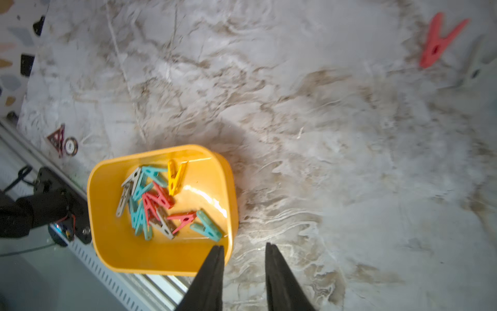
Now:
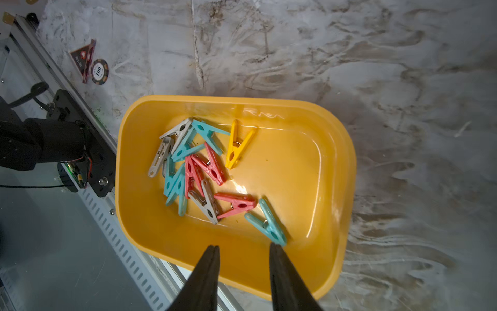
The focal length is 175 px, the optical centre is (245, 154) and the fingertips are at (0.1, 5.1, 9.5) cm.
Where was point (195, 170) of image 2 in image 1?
[150, 203]
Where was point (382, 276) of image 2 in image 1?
[285, 241]
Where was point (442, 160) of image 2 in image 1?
[295, 155]
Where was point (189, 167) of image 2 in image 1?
[146, 201]
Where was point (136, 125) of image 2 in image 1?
[100, 181]
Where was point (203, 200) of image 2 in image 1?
[160, 223]
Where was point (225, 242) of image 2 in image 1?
[181, 249]
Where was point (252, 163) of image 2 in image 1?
[188, 186]
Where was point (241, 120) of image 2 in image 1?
[175, 159]
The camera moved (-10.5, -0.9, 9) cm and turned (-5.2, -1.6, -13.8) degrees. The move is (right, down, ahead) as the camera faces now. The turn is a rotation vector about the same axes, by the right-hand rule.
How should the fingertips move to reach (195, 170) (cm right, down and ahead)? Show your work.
Same point in image 1: (150, 203)
Lens distortion: small
With the camera's turn undone = (150, 203) rotated by (5.2, 1.6, 13.8) degrees = (151, 163)
Disparity in x = 151 − 195 = -44 px
Pixels from centre = 151 − 245 = -94 px
Depth = (focal length × move right − pixels from centre × move ahead) ÷ disparity = (175 × (-10.5) − (-94) × 9) ÷ (-44) = (-1837.5 − (-846)) ÷ (-44) = -991.5 ÷ (-44) = 22.5 cm
Right of the camera ≈ -6.5 cm
Down from the camera ≈ 1.9 cm
Offset = (right, down, depth) − fingertips = (-6.5, 1.9, 22.5) − (0.1, 5.1, 9.5) = (-6.6, -3.2, 13.0) cm
If I closed now, would that point be between the fingertips? no
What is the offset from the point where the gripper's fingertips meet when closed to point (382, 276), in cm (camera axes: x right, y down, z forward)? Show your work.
Same point in image 1: (285, 241)
Lens distortion: small
With the camera's turn undone = (285, 241) rotated by (5.2, 1.6, 13.8) degrees = (269, 230)
Disparity in x = 269 − 382 = -113 px
Pixels from centre = 269 − 245 = 24 px
Depth = (focal length × move right − pixels from centre × move ahead) ÷ disparity = (175 × (-10.5) − 24 × 9) ÷ (-113) = (-1837.5 − 216) ÷ (-113) = -2053.5 ÷ (-113) = 18.2 cm
Right of the camera ≈ 14.4 cm
Down from the camera ≈ 11.8 cm
Offset = (right, down, depth) − fingertips = (14.4, 11.8, 18.2) − (0.1, 5.1, 9.5) = (14.3, 6.7, 8.7) cm
If I closed now, would that point be between the fingertips? no
